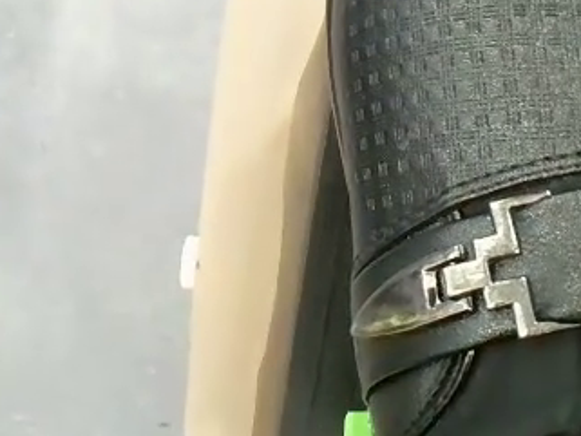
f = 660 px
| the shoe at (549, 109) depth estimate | 9.3 cm |
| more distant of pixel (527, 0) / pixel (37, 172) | pixel (37, 172) |
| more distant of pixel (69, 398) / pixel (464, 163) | pixel (69, 398) |
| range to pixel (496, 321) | 9.1 cm |
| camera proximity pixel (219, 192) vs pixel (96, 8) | pixel (219, 192) |
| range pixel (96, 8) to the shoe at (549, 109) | 122.2 cm |
